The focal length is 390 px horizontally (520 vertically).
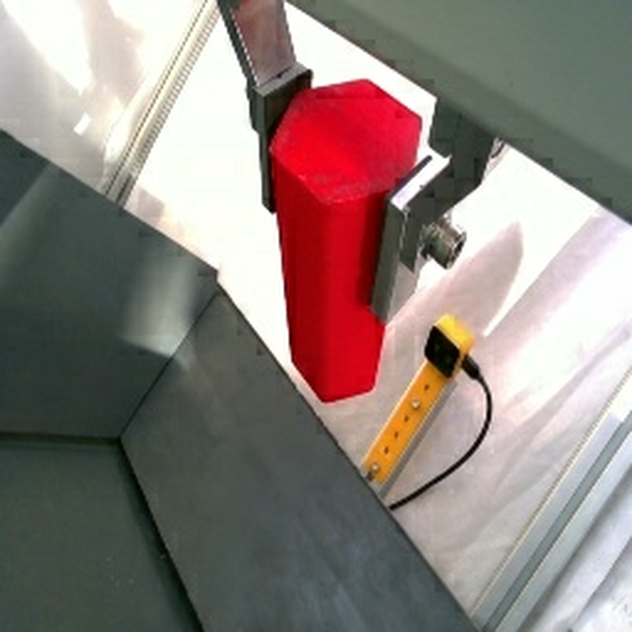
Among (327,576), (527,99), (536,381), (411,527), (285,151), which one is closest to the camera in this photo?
(527,99)

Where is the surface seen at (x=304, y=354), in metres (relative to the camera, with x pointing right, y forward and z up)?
(-0.002, 0.161, -0.011)

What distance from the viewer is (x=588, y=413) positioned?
0.44 metres

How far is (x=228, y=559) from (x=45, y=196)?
327mm

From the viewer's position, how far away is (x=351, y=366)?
0.515 feet

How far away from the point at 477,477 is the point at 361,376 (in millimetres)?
384

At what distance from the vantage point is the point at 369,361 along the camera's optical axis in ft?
0.53

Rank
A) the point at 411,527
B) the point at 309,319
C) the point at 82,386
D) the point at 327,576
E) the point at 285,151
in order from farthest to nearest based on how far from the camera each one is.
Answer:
1. the point at 411,527
2. the point at 82,386
3. the point at 327,576
4. the point at 309,319
5. the point at 285,151

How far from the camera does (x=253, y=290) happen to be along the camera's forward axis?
2.276 feet

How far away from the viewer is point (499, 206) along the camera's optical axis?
530 millimetres

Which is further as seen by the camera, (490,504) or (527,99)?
(490,504)

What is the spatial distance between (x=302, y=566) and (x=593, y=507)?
0.30 m

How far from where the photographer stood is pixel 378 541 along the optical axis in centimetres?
40.4

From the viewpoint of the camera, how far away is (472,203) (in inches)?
21.44

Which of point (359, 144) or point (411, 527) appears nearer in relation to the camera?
point (359, 144)

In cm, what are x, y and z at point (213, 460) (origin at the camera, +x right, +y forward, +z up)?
(-10.7, 43.5, -12.0)

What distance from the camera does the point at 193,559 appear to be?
1.225 ft

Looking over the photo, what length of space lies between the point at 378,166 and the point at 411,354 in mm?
449

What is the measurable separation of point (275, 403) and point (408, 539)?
0.635 feet

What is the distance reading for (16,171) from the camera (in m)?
0.36

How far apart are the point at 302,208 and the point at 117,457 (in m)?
0.41

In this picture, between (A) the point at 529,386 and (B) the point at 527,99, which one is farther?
(A) the point at 529,386

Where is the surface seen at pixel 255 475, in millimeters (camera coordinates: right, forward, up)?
(-59, 430, -131)
